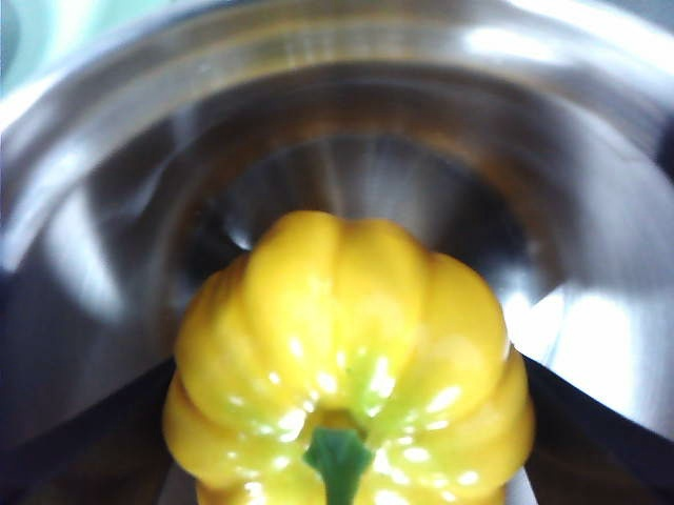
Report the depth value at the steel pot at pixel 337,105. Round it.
Looks like 13 cm.
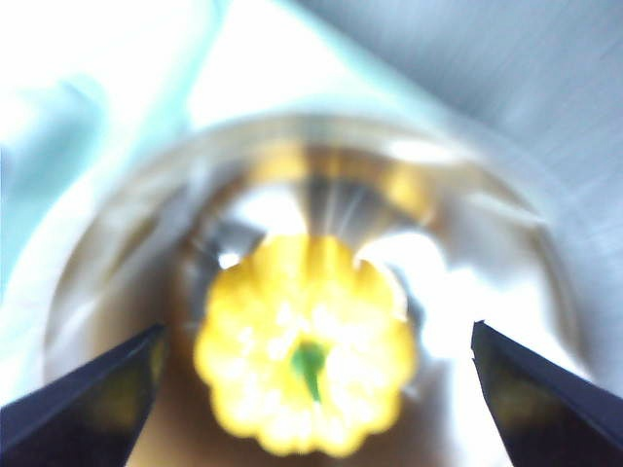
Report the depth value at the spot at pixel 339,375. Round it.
Looks like 15 cm.
